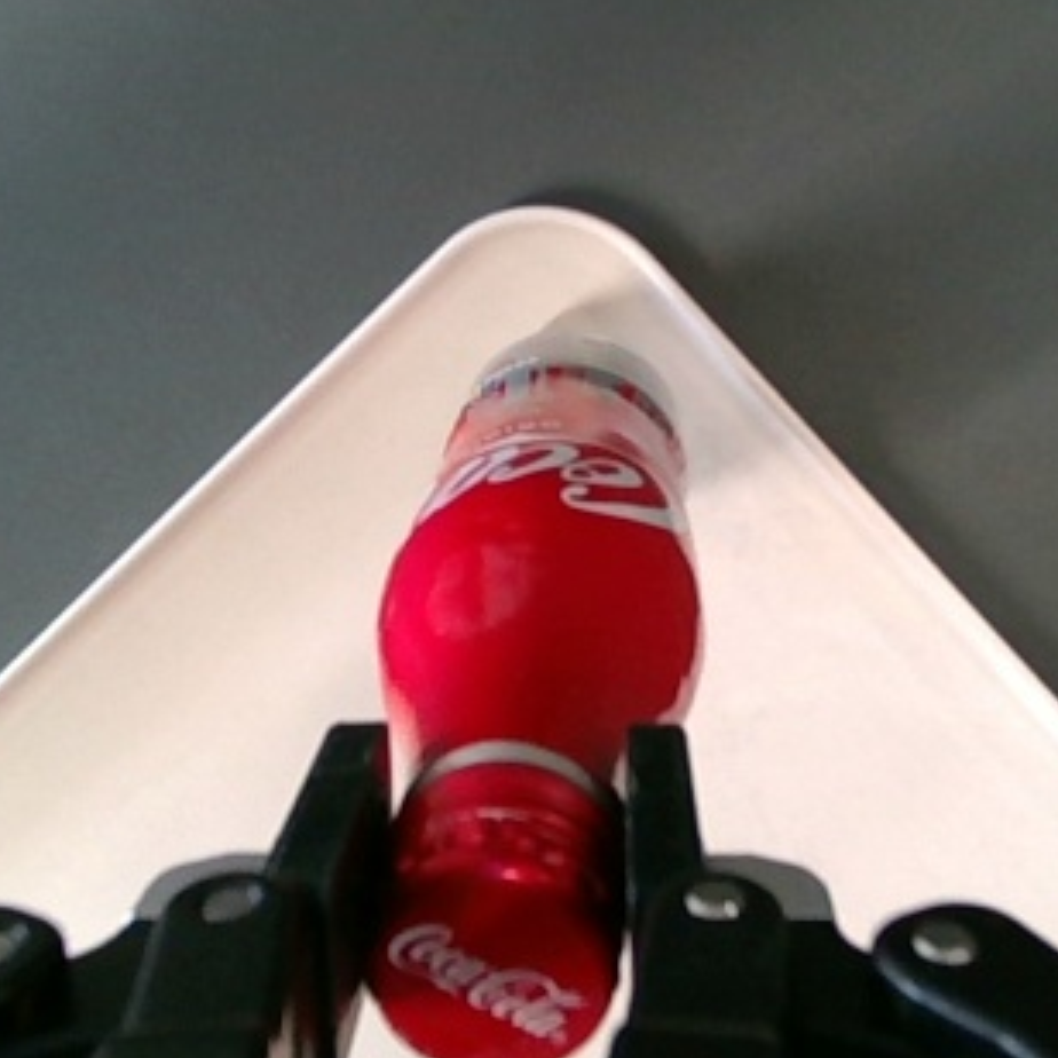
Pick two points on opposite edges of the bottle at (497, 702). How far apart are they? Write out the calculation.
Actual size ≈ 3.9 cm
Endpoints: (387, 700), (682, 708)
Apparent size = √((682 − 387)² + (708 − 700)²) = 295 px
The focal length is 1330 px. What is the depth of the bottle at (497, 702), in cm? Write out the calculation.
Distance from the camera = focal length × actual size ÷ apparent size = 1330 × 3.9 ÷ 295 = 17.6 cm
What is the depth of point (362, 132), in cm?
32.3
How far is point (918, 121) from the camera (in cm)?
30.6
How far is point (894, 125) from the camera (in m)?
0.306
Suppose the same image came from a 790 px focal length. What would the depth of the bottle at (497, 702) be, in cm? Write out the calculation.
Distance from the camera = focal length × actual size ÷ apparent size = 790 × 3.9 ÷ 295 = 10.4 cm
